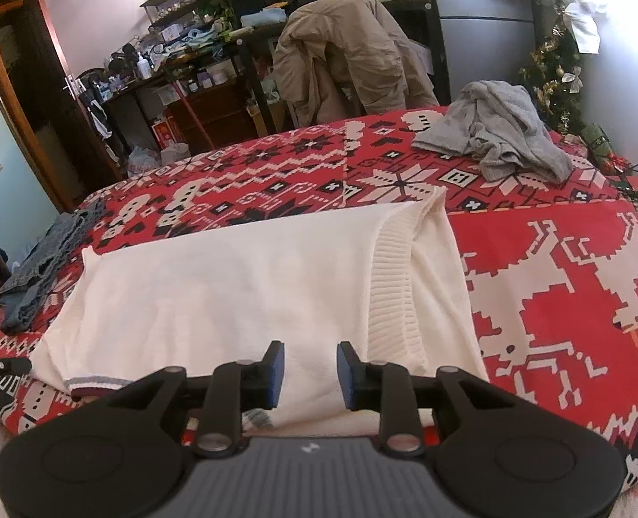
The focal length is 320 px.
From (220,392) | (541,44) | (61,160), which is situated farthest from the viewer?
(61,160)

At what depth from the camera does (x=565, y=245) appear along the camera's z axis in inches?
8.30

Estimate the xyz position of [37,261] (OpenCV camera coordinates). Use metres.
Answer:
(-0.482, -0.002, 0.396)

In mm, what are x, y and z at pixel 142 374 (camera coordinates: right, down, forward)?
(-136, 89, 212)

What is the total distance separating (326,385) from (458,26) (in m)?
1.617

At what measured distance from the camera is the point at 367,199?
0.325m

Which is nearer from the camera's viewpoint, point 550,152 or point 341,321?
point 341,321

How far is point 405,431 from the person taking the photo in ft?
0.187

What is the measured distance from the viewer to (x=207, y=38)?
1453mm

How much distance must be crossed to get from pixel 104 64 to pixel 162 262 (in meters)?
2.561

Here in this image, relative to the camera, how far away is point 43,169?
133.3 cm

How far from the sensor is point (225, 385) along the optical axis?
0.075 meters

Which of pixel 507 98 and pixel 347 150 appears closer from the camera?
pixel 507 98

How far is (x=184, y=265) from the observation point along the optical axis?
0.968ft

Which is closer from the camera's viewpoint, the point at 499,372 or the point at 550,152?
the point at 499,372

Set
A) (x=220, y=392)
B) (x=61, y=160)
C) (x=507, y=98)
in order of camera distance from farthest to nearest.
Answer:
(x=61, y=160)
(x=507, y=98)
(x=220, y=392)

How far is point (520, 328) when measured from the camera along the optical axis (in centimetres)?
17.6

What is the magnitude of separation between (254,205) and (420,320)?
0.824ft

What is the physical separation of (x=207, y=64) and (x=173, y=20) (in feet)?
1.852

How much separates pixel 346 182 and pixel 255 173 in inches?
6.09

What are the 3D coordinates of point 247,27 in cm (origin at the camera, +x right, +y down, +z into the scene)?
(-34.2, -115.8, 127.4)

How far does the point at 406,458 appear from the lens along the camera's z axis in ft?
0.162

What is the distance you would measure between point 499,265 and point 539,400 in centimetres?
10.9
